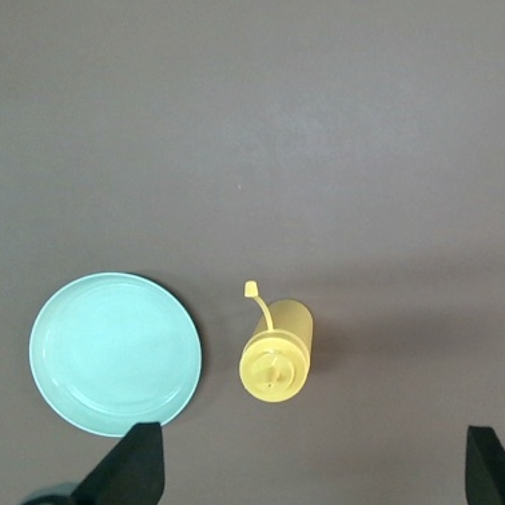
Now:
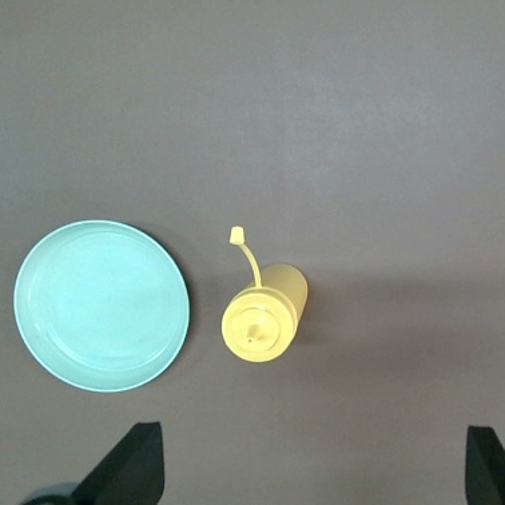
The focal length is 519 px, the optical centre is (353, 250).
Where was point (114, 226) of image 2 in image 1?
[121, 277]
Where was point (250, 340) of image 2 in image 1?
[269, 383]
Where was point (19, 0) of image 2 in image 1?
[13, 68]
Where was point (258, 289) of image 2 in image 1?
[270, 333]
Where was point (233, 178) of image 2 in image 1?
[233, 222]
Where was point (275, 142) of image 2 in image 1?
[271, 184]
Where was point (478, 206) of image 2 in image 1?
[468, 230]
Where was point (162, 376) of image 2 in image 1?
[178, 416]
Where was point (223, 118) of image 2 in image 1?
[219, 165]
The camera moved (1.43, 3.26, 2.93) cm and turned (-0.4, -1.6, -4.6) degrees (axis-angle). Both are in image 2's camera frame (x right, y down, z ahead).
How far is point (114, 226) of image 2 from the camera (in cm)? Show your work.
Same point in image 1: (121, 277)
Lens distortion: small
Corrected for the turn = (121, 277) rotated by (0.4, 1.6, 4.6) degrees = (137, 255)
Shift in y = 255 - 226 = 29 px
Pixels from centre = 255 - 250 = 5 px
Depth = (focal length * move down - pixels from centre * move ahead) / shift = (519 * 3.26 - 5 * 2.93) / 29 = (1691.94 - 14.65) / 29 = 1677.29 / 29 = 57.8 cm
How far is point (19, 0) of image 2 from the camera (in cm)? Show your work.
Same point in image 1: (13, 68)
Lens distortion: small
Corrected for the turn = (13, 68) rotated by (0.4, 1.6, 4.6) degrees = (48, 41)
Shift in y = 41 - 0 = 41 px
Pixels from centre = 41 - 250 = -209 px
Depth = (focal length * move down - pixels from centre * move ahead) / shift = (519 * 3.26 - (-209) * 2.93) / 41 = (1691.94 - (-612.37)) / 41 = 2304.31 / 41 = 56.2 cm
